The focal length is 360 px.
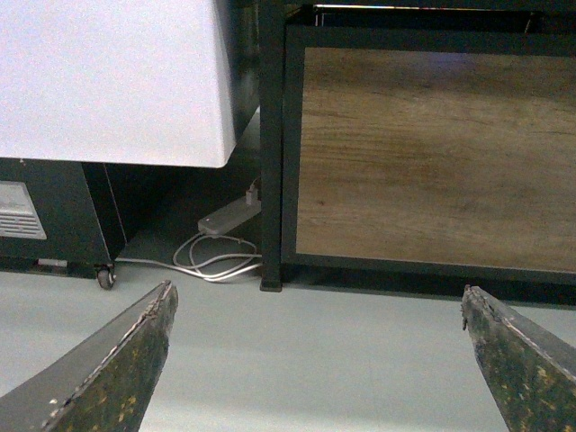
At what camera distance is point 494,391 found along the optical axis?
8.7cm

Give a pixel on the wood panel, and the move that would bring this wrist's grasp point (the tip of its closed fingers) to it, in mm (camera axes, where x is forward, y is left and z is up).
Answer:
(431, 153), offset (509, -238, 134)

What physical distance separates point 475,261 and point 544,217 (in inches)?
5.67

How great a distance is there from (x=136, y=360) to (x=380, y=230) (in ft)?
2.188

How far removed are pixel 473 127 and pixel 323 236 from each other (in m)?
0.333

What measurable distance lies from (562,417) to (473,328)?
0.028m

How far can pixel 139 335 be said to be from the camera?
0.257 feet

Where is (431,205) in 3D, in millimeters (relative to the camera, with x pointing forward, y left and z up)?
(664, -268, 25)

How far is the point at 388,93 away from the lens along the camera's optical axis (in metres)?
0.566

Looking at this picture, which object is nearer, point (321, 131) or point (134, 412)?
point (134, 412)

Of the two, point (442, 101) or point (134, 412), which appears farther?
point (442, 101)

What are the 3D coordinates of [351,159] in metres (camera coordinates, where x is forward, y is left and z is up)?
(0.630, -0.113, 0.105)

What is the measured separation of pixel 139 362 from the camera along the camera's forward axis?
0.079 metres

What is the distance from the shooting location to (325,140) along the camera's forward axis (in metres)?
0.616

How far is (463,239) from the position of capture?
697 millimetres

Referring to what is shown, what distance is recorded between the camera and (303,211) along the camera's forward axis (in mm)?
705

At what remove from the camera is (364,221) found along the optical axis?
701mm

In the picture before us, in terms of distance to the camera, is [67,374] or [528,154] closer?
[67,374]
